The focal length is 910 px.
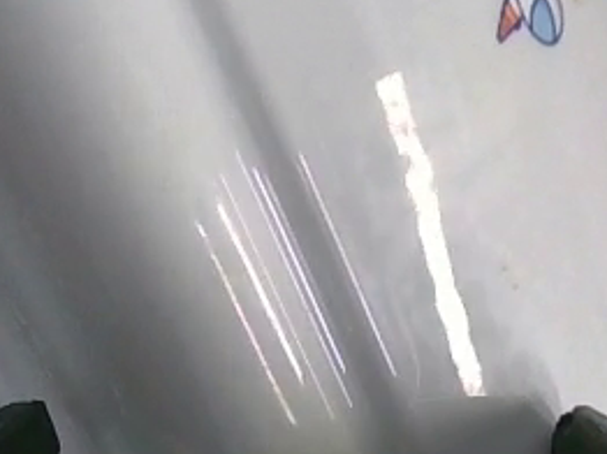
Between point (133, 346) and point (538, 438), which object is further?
point (538, 438)

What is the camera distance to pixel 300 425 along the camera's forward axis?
0.129 meters

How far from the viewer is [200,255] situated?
12.2 centimetres

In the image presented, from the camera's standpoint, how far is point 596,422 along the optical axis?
0.429ft

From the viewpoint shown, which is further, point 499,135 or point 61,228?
point 499,135

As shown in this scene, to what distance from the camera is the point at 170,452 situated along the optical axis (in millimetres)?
133

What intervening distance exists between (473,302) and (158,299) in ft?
0.166

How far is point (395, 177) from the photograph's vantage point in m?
0.134

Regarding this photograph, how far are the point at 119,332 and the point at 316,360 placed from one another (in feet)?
0.093

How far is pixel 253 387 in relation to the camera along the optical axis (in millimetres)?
127

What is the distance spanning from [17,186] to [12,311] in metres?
0.025

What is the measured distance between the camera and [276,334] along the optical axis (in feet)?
0.413

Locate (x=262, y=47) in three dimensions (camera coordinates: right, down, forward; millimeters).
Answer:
(-5, -24, 123)

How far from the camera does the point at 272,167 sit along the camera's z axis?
0.407ft

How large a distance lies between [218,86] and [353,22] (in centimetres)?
2.4

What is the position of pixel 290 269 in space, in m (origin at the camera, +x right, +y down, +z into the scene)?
(-0.002, 0.006, 0.126)

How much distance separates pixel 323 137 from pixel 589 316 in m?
0.063

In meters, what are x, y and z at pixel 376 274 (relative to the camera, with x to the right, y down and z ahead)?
(0.011, 0.007, 0.132)

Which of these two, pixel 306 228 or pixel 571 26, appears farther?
pixel 571 26

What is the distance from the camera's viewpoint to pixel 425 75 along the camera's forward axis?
138 mm

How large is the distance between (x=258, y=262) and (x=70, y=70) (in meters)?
0.035
